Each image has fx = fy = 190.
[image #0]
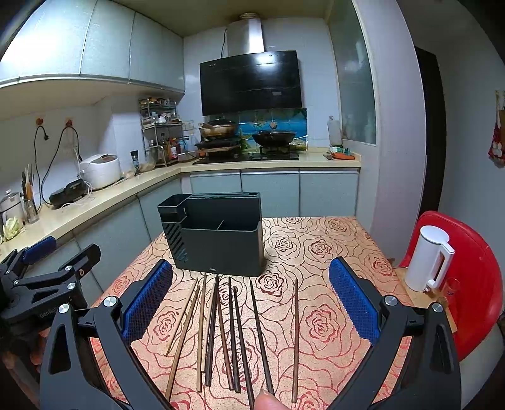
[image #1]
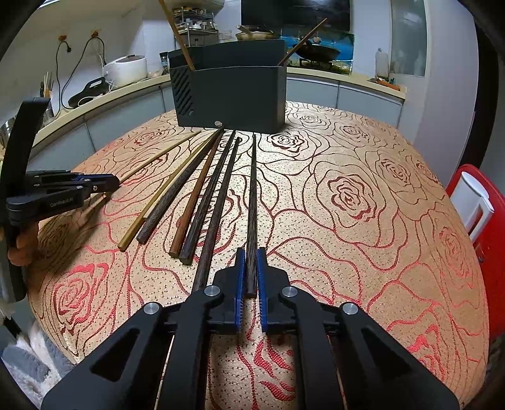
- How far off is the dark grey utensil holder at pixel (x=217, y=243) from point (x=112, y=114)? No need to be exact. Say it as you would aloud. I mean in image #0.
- one thousand three hundred fifteen millimetres
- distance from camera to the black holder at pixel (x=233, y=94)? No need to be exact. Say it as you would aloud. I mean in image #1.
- two hundred seventy-five millimetres
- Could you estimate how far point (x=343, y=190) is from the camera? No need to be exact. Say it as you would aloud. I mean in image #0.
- one thousand one hundred eleven millimetres
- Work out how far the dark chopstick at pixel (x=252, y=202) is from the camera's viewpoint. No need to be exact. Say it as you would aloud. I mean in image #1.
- one hundred seventy-five millimetres
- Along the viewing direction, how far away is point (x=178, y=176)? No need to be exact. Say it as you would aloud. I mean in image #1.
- two hundred two millimetres
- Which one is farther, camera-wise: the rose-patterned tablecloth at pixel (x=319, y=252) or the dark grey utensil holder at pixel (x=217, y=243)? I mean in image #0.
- the rose-patterned tablecloth
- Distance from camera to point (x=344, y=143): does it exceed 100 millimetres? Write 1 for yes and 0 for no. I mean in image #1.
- 1
